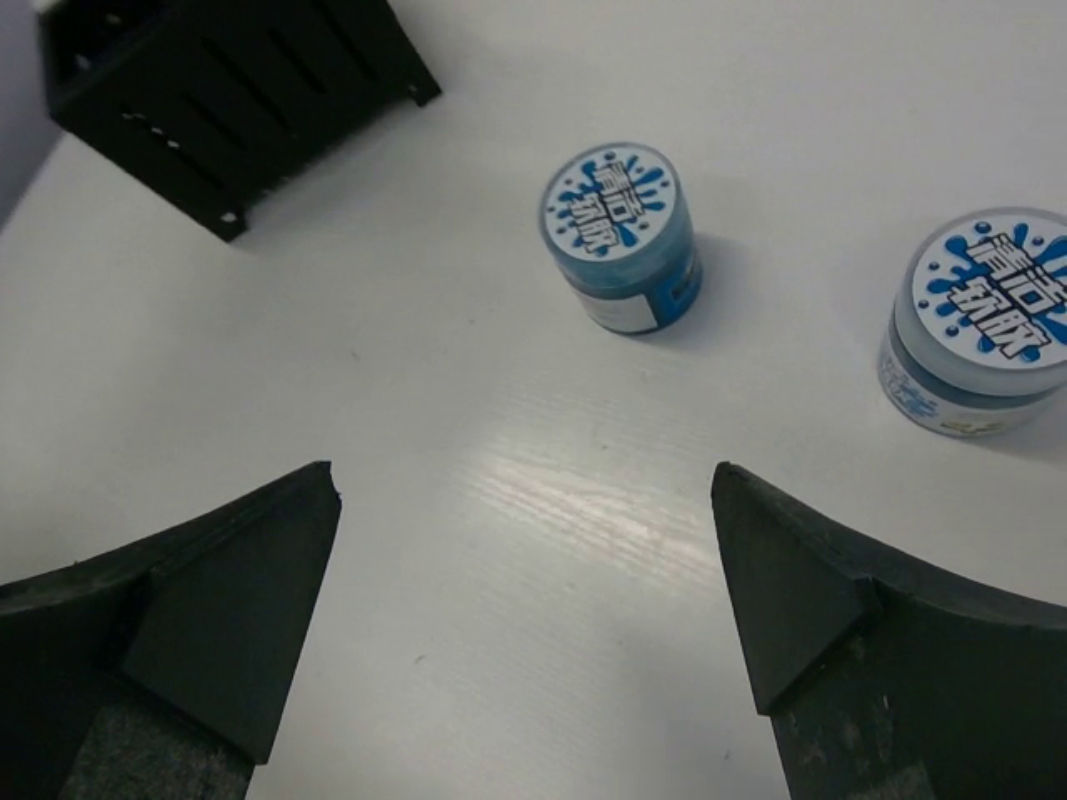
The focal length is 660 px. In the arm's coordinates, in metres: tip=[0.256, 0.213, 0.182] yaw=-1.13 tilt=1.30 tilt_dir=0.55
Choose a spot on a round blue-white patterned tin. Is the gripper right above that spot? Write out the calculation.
Round blue-white patterned tin: at (617, 225)
Where the gripper would land: (669, 574)
Gap right in the image: about 0.003 m
Gap up in the image: about 0.132 m
Image right, in the arm's axes = (cos(yaw), sin(yaw)) = (cos(-1.13), sin(-1.13)) = (0.427, -0.904)
Image up, in the arm's axes = (-sin(yaw), cos(yaw)) = (0.904, 0.427)
Move = gap right * image right + gap up * image up = 0.003 * (0.427, -0.904) + 0.132 * (0.904, 0.427) = (0.121, 0.054) m
Target = tip + move = (0.256, 0.213) + (0.121, 0.054) = (0.377, 0.267) m
Distance to move = sqrt(0.121^2 + 0.054^2) = 0.133 m
Lined up (within 0.02 m)? 0.133 >= 0.02, so no
